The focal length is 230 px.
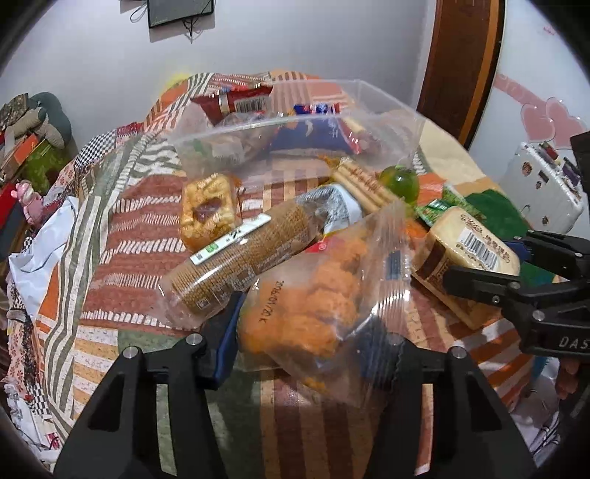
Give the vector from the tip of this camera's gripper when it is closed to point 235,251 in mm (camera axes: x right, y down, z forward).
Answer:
(-36, -27, 1)

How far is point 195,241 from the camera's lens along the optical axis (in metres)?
0.156

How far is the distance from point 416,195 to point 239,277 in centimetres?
16.9

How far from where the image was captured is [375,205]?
0.510 ft

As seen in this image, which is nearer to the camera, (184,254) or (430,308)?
(430,308)

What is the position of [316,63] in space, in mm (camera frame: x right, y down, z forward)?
(149, -1275, 1291)

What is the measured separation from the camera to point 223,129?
166mm

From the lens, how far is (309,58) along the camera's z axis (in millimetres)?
1239

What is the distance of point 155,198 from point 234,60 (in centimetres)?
141.7

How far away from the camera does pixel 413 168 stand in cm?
26.1

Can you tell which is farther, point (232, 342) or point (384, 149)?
point (384, 149)

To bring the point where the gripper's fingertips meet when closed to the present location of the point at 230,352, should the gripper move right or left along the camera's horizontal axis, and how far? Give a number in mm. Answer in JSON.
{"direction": "left", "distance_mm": 25}

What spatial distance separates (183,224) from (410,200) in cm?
19.7

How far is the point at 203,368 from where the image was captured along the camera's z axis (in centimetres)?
6.4

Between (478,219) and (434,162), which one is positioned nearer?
(478,219)

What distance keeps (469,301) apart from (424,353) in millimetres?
69

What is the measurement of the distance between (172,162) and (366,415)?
321 mm

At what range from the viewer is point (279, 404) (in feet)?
0.312

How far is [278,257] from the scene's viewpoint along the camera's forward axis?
145 mm

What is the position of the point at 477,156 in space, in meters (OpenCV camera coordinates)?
(1.054, -0.479, 0.936)

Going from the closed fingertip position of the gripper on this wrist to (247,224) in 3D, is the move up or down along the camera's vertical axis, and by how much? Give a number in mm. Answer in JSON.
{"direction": "up", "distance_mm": 44}

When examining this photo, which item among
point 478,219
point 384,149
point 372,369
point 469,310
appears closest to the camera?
point 372,369

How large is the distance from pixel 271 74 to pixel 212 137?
70.8 cm

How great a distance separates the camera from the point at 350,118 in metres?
0.179

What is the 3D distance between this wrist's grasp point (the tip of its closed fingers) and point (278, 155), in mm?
131

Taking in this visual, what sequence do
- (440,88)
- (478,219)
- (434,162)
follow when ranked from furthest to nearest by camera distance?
(440,88) > (434,162) > (478,219)

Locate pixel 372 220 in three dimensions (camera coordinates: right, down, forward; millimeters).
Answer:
(34, -8, 96)
